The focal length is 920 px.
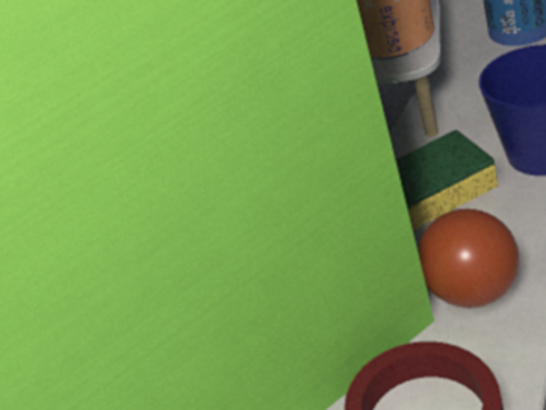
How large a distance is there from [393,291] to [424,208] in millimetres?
129

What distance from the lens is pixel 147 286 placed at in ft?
1.64

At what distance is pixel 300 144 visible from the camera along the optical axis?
52.7 cm

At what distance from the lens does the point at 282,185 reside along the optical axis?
0.53m

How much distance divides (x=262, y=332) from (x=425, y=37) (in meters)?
0.35

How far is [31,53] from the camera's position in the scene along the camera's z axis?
0.41 m

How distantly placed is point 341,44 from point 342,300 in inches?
6.85

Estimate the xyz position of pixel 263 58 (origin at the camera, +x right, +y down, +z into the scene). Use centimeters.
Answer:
(-0.5, -7.8, 48.7)

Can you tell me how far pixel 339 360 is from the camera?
2.046ft

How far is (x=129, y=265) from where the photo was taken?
19.21 inches

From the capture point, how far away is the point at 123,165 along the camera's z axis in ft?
1.51

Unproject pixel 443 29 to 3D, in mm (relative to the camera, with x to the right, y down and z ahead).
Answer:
(179, -184, 970)

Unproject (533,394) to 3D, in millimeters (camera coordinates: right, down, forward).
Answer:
(166, 121, 604)

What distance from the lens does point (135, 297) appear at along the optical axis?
1.636 ft

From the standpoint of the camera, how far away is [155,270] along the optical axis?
19.66 inches
